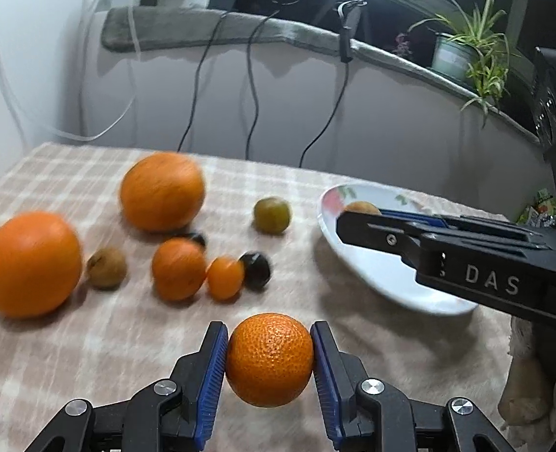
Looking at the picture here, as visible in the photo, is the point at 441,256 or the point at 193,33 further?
the point at 193,33

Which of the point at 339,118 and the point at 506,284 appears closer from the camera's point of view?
the point at 506,284

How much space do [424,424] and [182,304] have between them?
16.3cm

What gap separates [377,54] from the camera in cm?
46.2

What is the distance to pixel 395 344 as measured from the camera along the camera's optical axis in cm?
19.4

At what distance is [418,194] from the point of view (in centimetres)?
43.6

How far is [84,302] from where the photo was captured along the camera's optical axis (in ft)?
0.54

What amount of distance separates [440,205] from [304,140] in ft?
0.91

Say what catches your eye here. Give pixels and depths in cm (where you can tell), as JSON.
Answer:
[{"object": "checked tablecloth", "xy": [5, 393]}, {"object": "mandarin", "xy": [270, 361], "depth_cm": 9.3}]

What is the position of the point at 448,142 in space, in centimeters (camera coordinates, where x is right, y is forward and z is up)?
(38.0, 58.4, 19.3)

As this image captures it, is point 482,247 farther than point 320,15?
No

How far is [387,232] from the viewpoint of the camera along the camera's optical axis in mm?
136

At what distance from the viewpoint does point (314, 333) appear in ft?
0.36

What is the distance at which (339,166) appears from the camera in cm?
60.4

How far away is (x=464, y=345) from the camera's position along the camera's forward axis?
204 millimetres

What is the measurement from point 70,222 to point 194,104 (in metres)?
0.35

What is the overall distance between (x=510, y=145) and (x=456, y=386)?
28.04 inches

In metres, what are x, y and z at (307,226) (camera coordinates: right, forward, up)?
(0.029, 0.292, -0.001)
